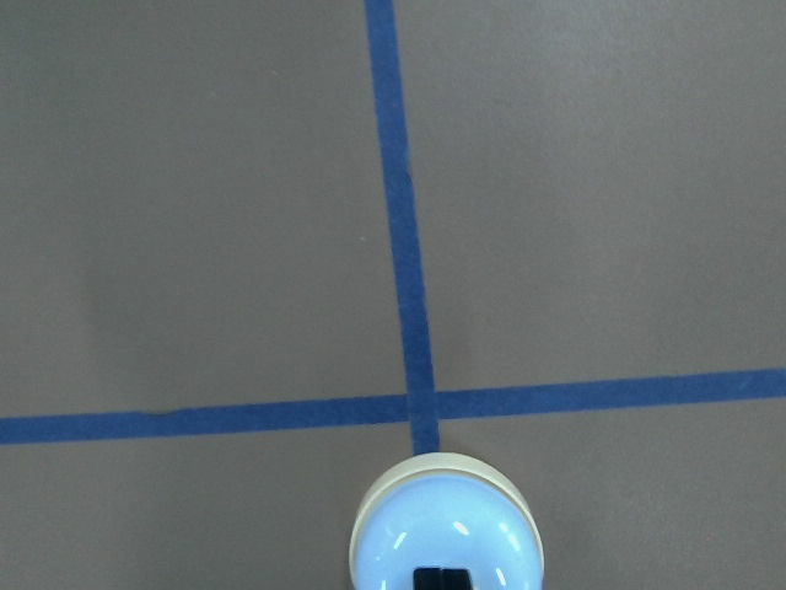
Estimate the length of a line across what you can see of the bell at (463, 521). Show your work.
True size ≈ 5.7 cm
Endpoints: (355, 521), (534, 521)
Size in the image = 534 - 355 = 179 px
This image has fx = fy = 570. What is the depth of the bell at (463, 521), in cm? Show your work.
Depth = focal length · true size / size in the image = 570 · 5.7 / 179 = 18.2 cm
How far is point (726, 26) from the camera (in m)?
0.190
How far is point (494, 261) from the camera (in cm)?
19.6
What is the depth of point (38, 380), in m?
0.207
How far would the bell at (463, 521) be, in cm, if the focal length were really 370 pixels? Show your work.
Depth = focal length · true size / size in the image = 370 · 5.7 / 179 = 11.8 cm
